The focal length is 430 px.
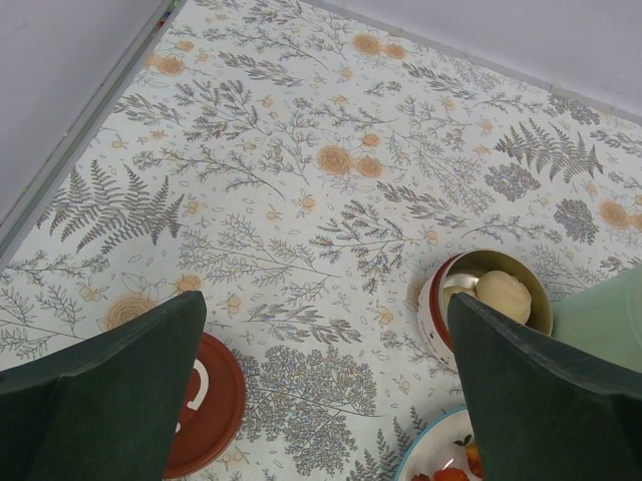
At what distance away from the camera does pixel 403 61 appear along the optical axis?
0.578m

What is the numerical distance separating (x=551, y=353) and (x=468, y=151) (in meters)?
0.479

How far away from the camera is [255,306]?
0.401m

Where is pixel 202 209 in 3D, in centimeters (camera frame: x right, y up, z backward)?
(-11.8, 3.1, -43.4)

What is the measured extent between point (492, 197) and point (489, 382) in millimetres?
432

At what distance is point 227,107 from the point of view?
0.494 m

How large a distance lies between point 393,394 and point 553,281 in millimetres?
228

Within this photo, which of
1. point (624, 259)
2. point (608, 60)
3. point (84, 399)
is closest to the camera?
point (84, 399)

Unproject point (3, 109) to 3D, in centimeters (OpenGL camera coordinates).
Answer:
(-28.8, 11.9, -39.7)

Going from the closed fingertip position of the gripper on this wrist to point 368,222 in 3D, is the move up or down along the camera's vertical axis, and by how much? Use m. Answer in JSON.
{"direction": "up", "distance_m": 0.039}

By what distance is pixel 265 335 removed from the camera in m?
0.390

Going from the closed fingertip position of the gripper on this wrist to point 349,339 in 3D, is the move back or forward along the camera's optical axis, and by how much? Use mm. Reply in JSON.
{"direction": "forward", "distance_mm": 252}

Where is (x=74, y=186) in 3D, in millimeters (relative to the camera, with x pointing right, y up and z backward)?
(-239, 52, -423)

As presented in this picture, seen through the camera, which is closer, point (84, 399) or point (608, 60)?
point (84, 399)

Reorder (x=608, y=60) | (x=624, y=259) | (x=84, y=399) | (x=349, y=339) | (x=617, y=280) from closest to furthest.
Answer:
(x=84, y=399)
(x=617, y=280)
(x=349, y=339)
(x=624, y=259)
(x=608, y=60)

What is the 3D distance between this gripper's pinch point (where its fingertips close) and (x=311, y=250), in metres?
0.286

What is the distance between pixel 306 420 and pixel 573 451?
0.320 meters

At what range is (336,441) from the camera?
0.362 metres

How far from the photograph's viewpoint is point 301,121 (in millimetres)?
504

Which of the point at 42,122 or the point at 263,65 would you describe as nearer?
the point at 42,122

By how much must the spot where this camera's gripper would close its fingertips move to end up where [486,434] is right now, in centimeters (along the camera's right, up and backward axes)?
(4.2, -3.1, 3.7)

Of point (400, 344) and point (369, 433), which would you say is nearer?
point (369, 433)

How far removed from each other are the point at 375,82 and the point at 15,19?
37.7 centimetres

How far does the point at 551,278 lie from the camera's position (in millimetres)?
468

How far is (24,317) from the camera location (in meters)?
0.365

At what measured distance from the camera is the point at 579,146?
56.7 centimetres

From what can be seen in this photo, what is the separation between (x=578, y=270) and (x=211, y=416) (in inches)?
16.45
